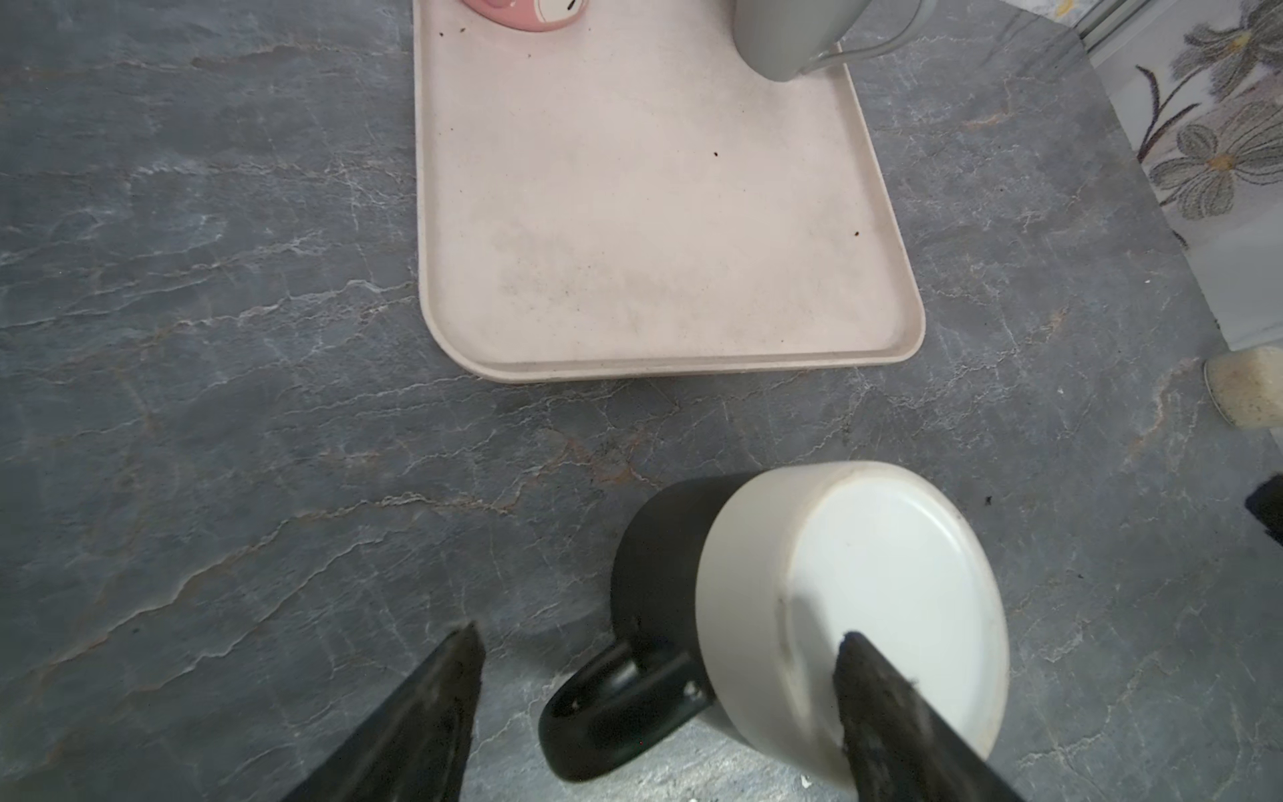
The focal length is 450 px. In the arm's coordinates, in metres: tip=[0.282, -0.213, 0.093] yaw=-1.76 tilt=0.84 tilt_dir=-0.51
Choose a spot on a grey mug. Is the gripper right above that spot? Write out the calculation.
Grey mug: at (786, 31)
Spot straight below the gripper: (575, 610)
Gap right in the image ≈ 0.102 m
Gap up in the image ≈ 0.295 m
Image right, in the arm's axes = (cos(yaw), sin(yaw)) = (cos(-1.76), sin(-1.76)) = (-0.188, -0.982)
Image up, in the arm's axes = (-sin(yaw), cos(yaw)) = (0.982, -0.188)
Move = gap right × image right + gap up × image up = 0.102 × (-0.188, -0.982) + 0.295 × (0.982, -0.188) = (0.271, -0.156) m
New position = tip + move = (0.282, -0.213) + (0.271, -0.156) = (0.553, -0.369) m
Distance to move = √(0.271² + (-0.156)²) = 0.313 m
Lined up (within 0.02 m)? 0.313 ≥ 0.02, so no
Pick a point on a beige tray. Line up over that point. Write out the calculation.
Beige tray: at (657, 218)
Spot straight below the gripper: (575, 610)
Gap right in the image ≈ 0.033 m
Gap up in the image ≈ 0.175 m
Image right, in the arm's axes = (cos(yaw), sin(yaw)) = (cos(-1.76), sin(-1.76)) = (-0.188, -0.982)
Image up, in the arm's axes = (-sin(yaw), cos(yaw)) = (0.982, -0.188)
Move = gap right × image right + gap up × image up = 0.033 × (-0.188, -0.982) + 0.175 × (0.982, -0.188) = (0.166, -0.065) m
New position = tip + move = (0.282, -0.213) + (0.166, -0.065) = (0.448, -0.278) m
Distance to move = √(0.166² + (-0.065)²) = 0.178 m
Lined up before moving (within 0.02 m)? 0.178 ≥ 0.02, so no
